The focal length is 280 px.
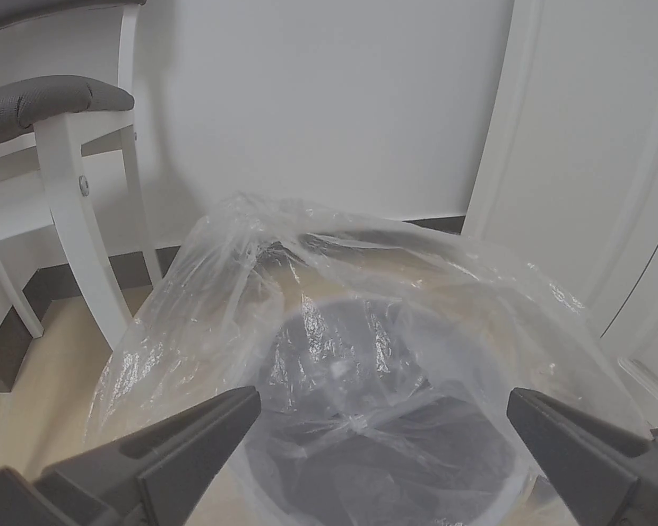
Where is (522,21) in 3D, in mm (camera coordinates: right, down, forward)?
(346, -472, 329)

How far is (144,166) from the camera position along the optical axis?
1.696ft

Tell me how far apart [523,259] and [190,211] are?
0.72 metres

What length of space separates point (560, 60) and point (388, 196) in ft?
1.74

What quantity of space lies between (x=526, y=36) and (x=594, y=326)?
0.56m

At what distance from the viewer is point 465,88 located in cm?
62.2

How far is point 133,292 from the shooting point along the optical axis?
0.62m

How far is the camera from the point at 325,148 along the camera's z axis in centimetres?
62.2

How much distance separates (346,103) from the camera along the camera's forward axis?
0.58 metres

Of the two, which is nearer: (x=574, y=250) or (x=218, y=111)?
(x=574, y=250)

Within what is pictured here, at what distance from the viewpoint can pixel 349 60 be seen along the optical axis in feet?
1.71

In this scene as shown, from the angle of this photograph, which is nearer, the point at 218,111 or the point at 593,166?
the point at 593,166

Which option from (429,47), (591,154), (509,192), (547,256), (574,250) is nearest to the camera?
(591,154)

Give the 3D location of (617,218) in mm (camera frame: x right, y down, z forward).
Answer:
(426, -68, 267)

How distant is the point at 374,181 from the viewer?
27.93 inches

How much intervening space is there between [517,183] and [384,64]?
0.41 metres

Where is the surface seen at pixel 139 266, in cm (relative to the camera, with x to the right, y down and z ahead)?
(-45.8, 1.1, 61.1)

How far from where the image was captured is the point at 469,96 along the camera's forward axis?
25.15 inches

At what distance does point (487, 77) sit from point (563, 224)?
542 millimetres

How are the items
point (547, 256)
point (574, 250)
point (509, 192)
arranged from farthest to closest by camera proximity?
point (509, 192), point (547, 256), point (574, 250)

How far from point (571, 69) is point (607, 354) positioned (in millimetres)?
495

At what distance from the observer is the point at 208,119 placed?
1.683ft

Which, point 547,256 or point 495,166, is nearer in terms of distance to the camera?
point 547,256
